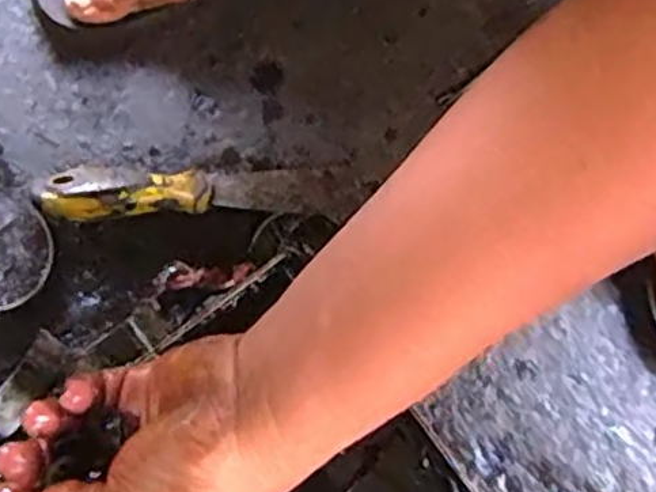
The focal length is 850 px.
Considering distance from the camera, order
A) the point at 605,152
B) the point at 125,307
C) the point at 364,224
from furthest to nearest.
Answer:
the point at 125,307, the point at 364,224, the point at 605,152

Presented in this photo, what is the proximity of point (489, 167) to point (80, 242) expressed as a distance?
0.31 meters

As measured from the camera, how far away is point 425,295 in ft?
0.96

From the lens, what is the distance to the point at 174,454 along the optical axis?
12.08 inches

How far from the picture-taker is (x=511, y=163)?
0.931 ft

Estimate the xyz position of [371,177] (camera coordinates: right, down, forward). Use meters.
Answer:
(0.024, -0.044, 0.545)

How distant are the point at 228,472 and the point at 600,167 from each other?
157 millimetres

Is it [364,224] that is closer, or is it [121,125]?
[364,224]

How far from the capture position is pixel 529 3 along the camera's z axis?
1.961ft

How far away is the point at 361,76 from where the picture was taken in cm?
56.7

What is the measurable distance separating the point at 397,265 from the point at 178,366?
101 millimetres

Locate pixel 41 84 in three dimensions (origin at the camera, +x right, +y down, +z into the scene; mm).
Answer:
(-188, -106, 532)

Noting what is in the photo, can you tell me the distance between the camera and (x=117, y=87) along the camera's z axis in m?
0.54

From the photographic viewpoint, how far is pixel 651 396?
565mm

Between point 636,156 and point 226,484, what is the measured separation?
17.0cm

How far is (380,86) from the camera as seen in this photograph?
1.856 ft

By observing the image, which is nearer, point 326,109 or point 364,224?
point 364,224

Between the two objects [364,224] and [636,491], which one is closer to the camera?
[364,224]

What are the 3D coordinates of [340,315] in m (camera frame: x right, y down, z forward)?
(0.002, 0.023, 0.297)

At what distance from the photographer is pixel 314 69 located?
1.849 ft

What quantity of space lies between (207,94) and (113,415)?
0.25 meters

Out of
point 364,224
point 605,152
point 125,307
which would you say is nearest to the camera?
point 605,152

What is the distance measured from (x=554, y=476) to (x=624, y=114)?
1.080 feet
